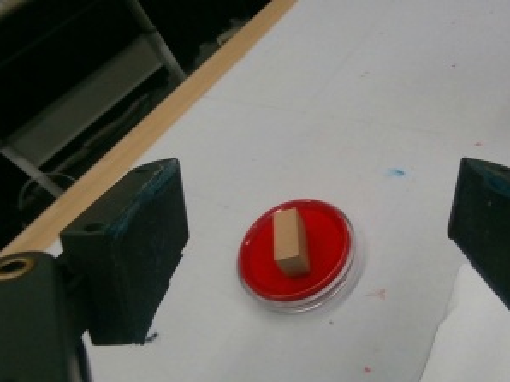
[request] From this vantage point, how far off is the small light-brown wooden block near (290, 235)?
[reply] It's about 21.8cm away.
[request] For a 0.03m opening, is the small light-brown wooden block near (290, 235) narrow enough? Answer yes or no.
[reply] Yes.
